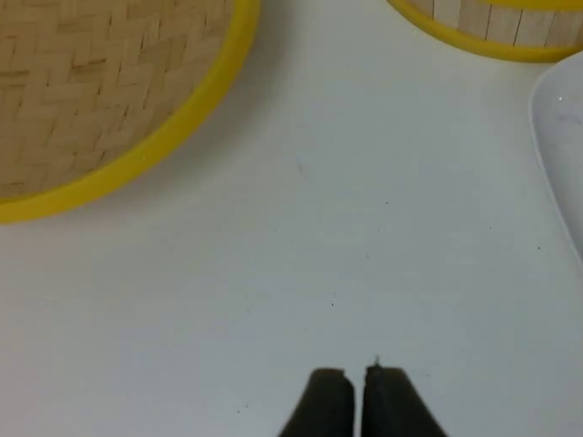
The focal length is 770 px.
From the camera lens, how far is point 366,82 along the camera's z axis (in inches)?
19.53

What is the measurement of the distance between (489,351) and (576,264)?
0.073 meters

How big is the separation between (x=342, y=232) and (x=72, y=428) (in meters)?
0.194

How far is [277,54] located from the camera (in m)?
0.511

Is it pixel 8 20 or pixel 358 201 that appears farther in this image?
pixel 8 20

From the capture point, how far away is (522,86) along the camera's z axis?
0.480m

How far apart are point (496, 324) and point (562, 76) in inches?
6.08

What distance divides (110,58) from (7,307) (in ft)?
0.548

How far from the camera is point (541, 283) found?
1.443ft

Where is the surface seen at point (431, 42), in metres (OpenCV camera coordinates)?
(0.091, -0.114, 0.498)

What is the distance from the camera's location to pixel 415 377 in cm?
43.4

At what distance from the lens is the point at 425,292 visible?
44.8cm

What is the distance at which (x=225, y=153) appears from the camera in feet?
1.620

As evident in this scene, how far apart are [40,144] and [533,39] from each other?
0.301 m

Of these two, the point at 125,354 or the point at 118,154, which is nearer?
the point at 118,154

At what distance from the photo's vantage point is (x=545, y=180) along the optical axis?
1.427 feet

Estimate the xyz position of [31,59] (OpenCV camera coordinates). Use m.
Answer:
(-0.169, -0.103, 0.516)

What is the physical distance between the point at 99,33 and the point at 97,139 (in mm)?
101

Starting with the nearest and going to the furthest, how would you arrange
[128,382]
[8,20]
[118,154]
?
1. [118,154]
2. [128,382]
3. [8,20]

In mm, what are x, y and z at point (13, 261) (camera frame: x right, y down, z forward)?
(-173, 27, 492)

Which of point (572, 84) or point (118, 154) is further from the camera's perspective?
point (572, 84)

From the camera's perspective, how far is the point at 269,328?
17.91 inches

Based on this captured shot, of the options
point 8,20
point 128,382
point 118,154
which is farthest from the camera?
point 8,20
